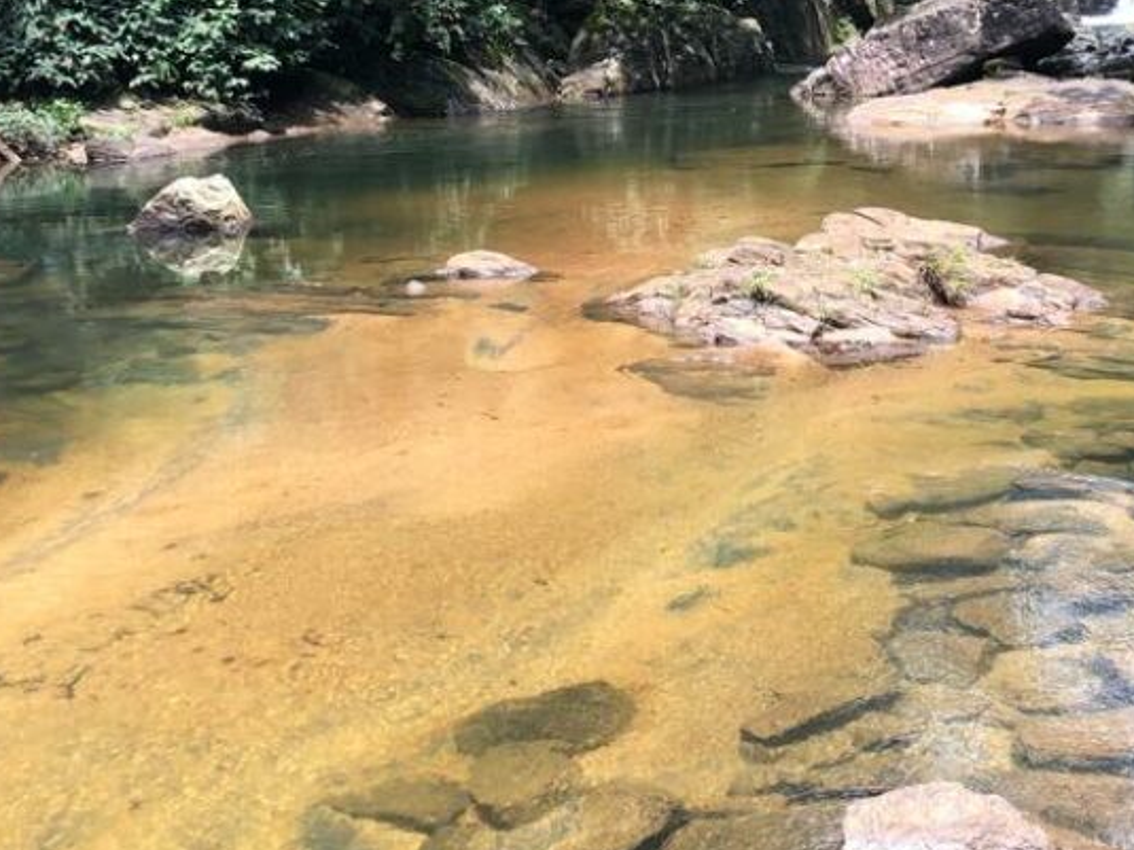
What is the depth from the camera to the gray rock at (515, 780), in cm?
299.2
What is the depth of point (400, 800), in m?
2.912
